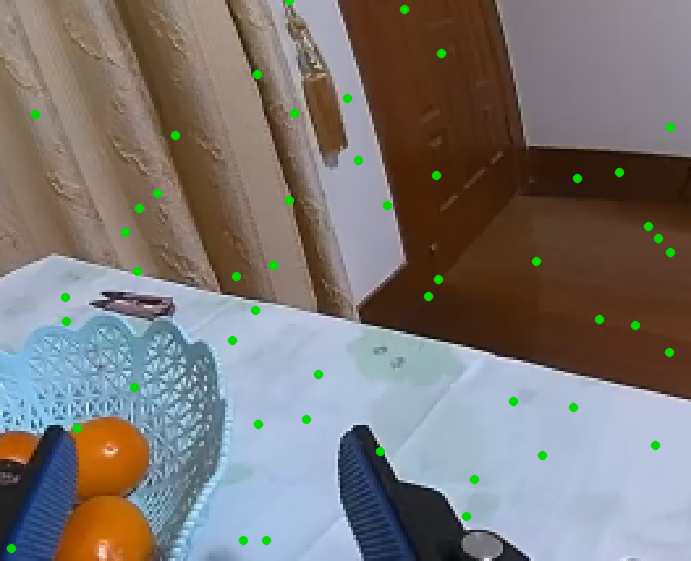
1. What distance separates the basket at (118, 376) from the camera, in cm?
The basket at (118, 376) has a depth from the camera of 24.9 centimeters.
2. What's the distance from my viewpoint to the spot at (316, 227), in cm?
The spot at (316, 227) sits 104.6 centimeters from the camera.
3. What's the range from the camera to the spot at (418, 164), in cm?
The estimated depth of the spot at (418, 164) from the camera is 165.0 centimeters.
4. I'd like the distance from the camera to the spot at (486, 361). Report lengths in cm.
The depth of the spot at (486, 361) is 25.3 centimeters.
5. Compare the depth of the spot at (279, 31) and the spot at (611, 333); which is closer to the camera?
The spot at (279, 31) and the spot at (611, 333) differ in depth, and the closer of them is the spot at (279, 31).
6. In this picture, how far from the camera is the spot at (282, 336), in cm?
The distance from the camera to the spot at (282, 336) is 31.0 centimeters.
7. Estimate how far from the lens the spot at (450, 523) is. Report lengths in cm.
Measured from the camera, the spot at (450, 523) is 8.7 centimeters away.
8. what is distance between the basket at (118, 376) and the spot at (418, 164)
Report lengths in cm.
The distance separating the basket at (118, 376) and the spot at (418, 164) is roughly 149.0 centimeters.
